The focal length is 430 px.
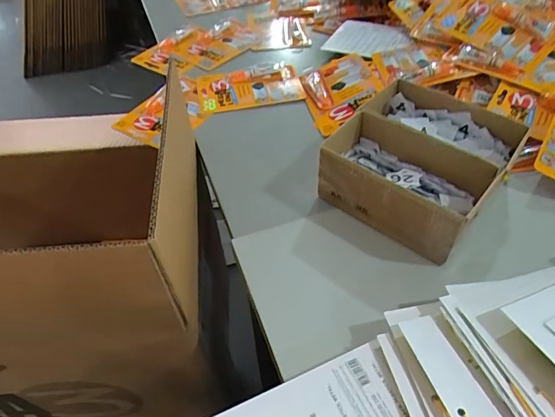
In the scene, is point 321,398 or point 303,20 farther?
point 303,20

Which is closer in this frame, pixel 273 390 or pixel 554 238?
pixel 273 390

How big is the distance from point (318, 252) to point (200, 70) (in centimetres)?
37.5

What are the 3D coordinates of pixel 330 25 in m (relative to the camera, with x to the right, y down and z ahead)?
(0.086, -0.299, 0.709)

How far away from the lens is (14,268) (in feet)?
1.140

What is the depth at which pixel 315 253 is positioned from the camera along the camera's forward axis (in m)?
0.460

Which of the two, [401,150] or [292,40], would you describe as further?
[292,40]

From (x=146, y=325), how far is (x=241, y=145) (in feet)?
1.009

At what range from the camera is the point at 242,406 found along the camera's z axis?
1.101 ft

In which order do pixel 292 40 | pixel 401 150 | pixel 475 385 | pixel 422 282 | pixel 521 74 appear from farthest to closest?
1. pixel 292 40
2. pixel 521 74
3. pixel 401 150
4. pixel 422 282
5. pixel 475 385

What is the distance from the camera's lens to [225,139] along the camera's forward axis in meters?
0.625

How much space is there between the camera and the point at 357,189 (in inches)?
17.51

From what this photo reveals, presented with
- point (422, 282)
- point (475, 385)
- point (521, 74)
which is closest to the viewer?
point (475, 385)

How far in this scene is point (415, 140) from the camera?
0.464 m

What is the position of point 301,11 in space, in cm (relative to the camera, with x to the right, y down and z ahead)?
(4.1, -33.9, 74.8)

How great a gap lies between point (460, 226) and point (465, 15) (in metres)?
0.384

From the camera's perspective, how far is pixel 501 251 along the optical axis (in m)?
0.443

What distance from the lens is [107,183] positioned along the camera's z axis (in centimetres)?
63.1

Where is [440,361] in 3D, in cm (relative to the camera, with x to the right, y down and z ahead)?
(12.7, 11.8, 33.7)

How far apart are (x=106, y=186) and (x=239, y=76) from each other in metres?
0.252

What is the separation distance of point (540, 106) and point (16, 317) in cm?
63.3

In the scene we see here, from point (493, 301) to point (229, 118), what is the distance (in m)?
0.407

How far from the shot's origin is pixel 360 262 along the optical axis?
0.453m
